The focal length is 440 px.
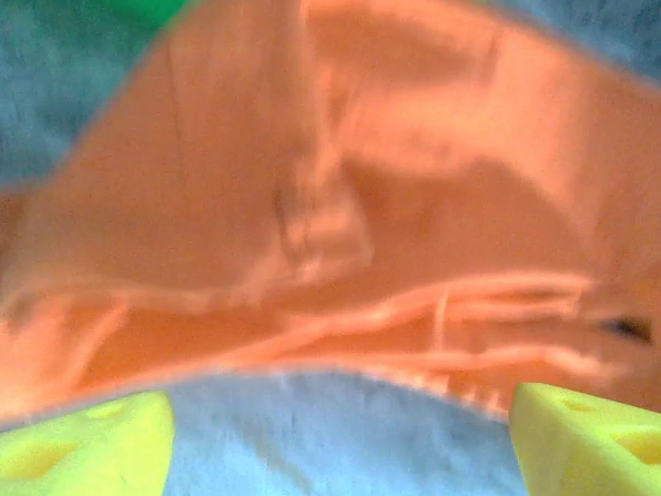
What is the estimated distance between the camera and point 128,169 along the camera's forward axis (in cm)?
23.1

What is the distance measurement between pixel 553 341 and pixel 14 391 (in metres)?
0.354

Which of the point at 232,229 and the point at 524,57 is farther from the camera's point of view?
the point at 524,57

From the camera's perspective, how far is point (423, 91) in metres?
0.267

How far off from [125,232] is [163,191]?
0.029 m

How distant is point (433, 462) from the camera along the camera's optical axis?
1.058 feet

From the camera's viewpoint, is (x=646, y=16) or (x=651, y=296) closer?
(x=651, y=296)

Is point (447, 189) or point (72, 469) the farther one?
point (447, 189)

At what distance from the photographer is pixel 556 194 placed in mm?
333

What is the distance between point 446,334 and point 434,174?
0.109m

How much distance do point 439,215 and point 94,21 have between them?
28.4cm

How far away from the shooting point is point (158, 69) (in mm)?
231

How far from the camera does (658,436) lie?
0.069 metres

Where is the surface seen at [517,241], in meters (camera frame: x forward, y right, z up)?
(0.311, 0.134, 0.005)

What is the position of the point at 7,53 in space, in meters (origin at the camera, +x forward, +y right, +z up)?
(0.291, -0.219, 0.131)

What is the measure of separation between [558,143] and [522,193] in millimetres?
46

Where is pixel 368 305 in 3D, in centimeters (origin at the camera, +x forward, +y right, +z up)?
(26.5, 2.3, -3.5)

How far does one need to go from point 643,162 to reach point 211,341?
35.2 cm

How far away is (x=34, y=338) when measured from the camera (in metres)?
0.234

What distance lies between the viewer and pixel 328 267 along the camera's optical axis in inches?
9.48

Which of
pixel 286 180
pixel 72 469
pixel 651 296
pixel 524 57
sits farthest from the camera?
pixel 651 296

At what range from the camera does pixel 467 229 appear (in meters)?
0.295

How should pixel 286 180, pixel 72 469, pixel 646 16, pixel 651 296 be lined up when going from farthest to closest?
pixel 646 16, pixel 651 296, pixel 286 180, pixel 72 469
